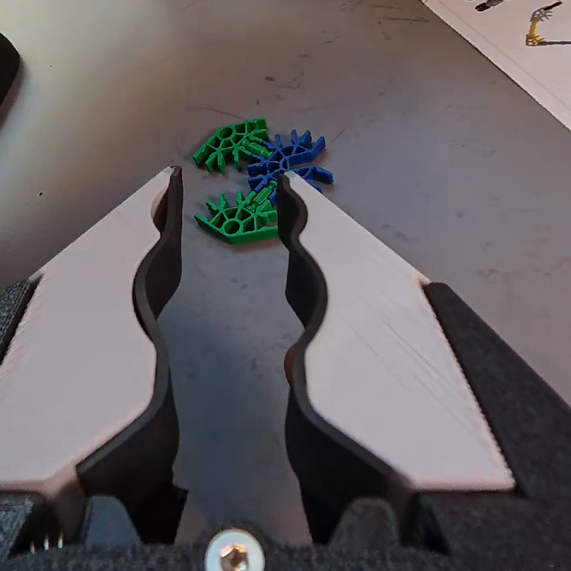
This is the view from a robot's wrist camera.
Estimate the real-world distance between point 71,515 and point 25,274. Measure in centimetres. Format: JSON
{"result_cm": 18.4}

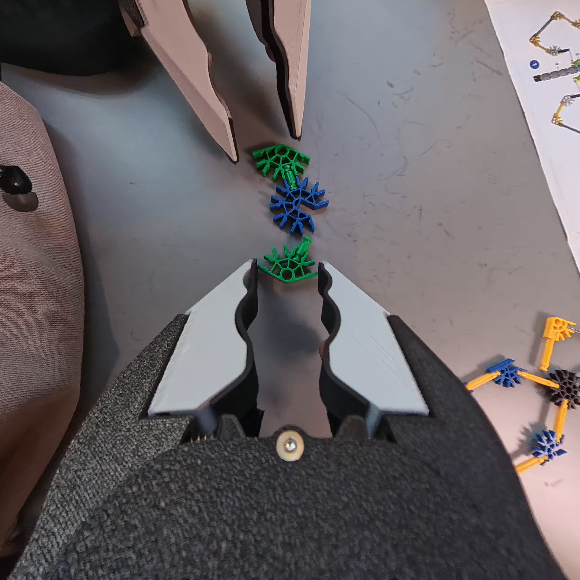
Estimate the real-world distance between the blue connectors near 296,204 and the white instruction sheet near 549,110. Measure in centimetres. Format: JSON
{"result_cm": 19.2}

